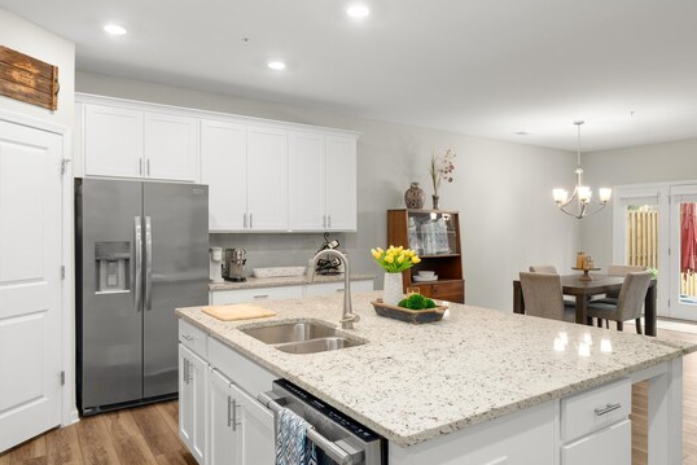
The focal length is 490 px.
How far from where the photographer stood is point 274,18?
307 cm

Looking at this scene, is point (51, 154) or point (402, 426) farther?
point (51, 154)

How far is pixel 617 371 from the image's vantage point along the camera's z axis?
1548 mm

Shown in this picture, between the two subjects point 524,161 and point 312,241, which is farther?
point 524,161

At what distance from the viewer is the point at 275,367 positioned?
163 centimetres

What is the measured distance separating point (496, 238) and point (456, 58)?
146 inches

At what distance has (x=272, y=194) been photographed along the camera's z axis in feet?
15.2

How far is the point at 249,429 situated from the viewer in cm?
190

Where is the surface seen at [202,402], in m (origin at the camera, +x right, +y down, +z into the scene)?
(-0.71, 0.84, 2.45)

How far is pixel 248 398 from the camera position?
1.89 metres

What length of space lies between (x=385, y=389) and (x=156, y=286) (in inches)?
112

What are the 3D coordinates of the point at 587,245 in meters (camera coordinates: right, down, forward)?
(3.90, 0.21, 7.90)

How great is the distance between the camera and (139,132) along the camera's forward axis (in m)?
3.93

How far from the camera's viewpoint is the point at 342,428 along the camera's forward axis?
4.16 ft

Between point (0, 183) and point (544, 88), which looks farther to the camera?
point (544, 88)

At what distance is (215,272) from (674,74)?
419 cm

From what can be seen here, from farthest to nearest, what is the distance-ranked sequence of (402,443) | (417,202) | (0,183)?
(417,202) → (0,183) → (402,443)

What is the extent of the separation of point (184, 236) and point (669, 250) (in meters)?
6.60

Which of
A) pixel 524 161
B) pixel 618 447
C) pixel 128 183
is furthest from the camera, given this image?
pixel 524 161

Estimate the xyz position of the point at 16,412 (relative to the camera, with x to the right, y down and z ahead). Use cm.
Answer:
(-202, 110, 307)

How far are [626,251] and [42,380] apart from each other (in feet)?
24.5

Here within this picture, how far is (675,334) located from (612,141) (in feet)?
9.04

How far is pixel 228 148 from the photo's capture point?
14.3 ft
